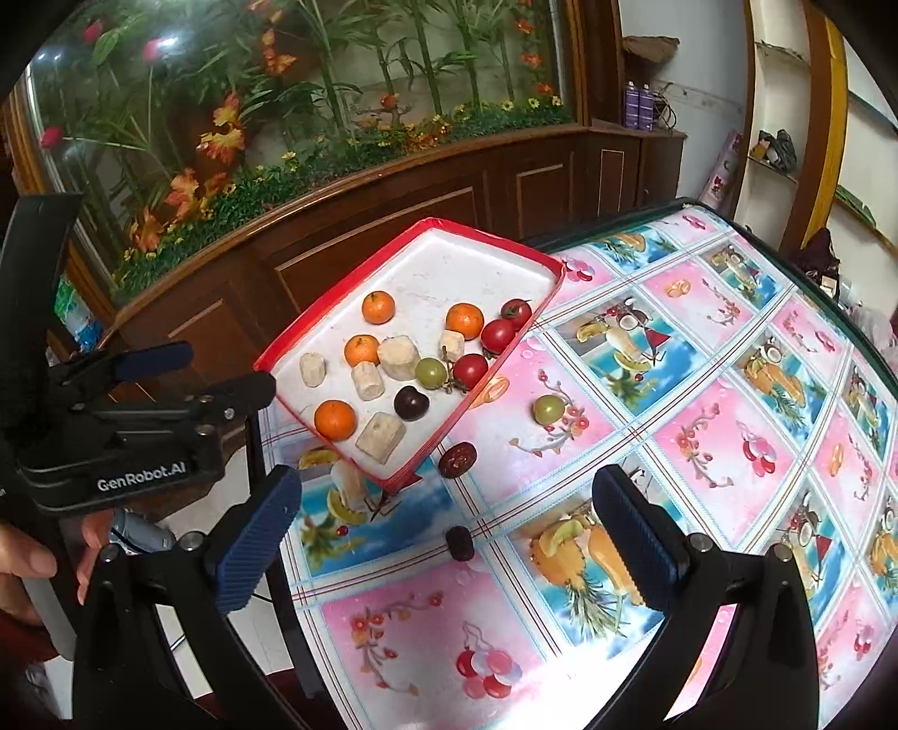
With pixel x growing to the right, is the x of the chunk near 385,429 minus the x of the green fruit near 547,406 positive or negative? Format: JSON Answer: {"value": "negative"}
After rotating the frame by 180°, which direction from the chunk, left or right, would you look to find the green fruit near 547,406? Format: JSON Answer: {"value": "left"}
